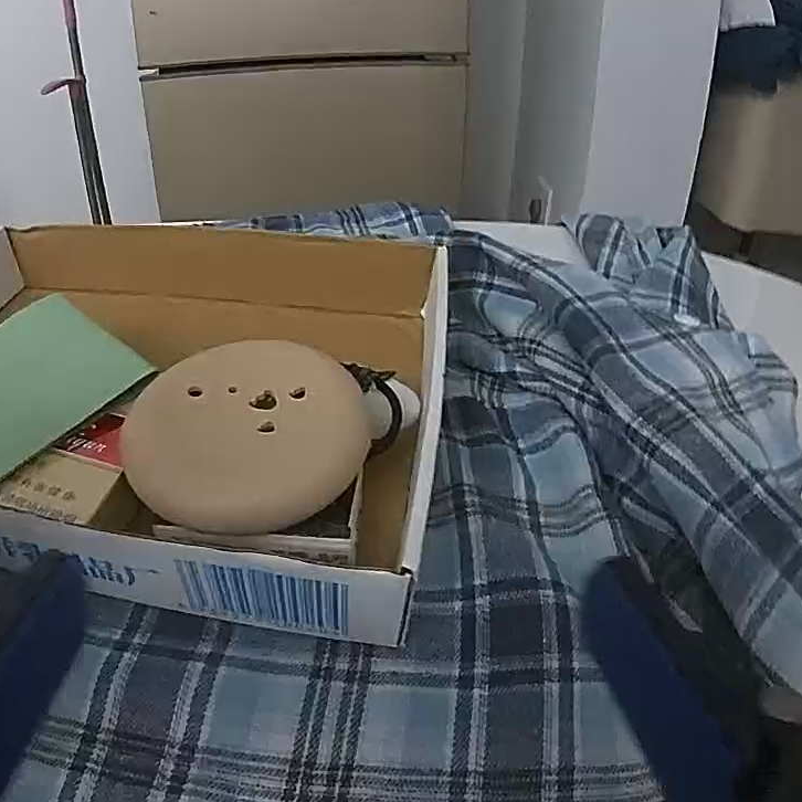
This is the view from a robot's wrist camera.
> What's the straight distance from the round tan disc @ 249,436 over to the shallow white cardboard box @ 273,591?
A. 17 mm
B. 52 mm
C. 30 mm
B. 52 mm
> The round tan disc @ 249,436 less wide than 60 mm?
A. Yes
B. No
B. No
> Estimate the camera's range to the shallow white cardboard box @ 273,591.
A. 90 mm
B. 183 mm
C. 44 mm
B. 183 mm
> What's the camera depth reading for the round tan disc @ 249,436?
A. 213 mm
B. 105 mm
A. 213 mm
